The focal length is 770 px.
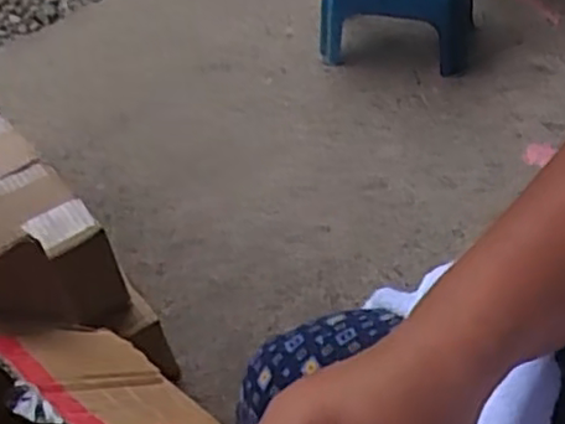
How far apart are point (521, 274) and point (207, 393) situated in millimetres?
834

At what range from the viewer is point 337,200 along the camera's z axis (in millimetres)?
1281

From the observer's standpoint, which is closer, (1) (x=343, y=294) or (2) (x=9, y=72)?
(1) (x=343, y=294)

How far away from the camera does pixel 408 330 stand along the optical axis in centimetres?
30.2

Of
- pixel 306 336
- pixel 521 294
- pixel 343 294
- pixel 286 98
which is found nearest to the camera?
pixel 521 294

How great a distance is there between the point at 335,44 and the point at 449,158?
0.332m

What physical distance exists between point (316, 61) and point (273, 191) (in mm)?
338

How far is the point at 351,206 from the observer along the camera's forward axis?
126.8 cm

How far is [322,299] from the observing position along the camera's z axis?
1164 millimetres

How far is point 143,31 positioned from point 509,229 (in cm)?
131.8

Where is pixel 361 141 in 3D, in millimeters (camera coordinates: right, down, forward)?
(143, -127, 1382)

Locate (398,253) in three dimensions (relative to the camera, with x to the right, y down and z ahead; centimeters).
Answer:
(18.2, 6.5, 120.0)

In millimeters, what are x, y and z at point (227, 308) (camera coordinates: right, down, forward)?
(-78, 141, 1174)

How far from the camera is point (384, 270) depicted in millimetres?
1183

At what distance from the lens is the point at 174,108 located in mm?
1430

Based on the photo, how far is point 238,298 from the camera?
118.4 cm

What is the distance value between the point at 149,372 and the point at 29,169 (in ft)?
1.392

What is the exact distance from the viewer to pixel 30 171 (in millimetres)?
952

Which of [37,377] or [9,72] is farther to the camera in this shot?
[9,72]

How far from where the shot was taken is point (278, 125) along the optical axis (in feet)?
4.652

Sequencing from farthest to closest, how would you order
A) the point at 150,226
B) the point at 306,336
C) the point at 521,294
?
the point at 150,226 → the point at 306,336 → the point at 521,294

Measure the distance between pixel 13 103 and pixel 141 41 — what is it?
0.831ft

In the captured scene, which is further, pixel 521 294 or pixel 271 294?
pixel 271 294
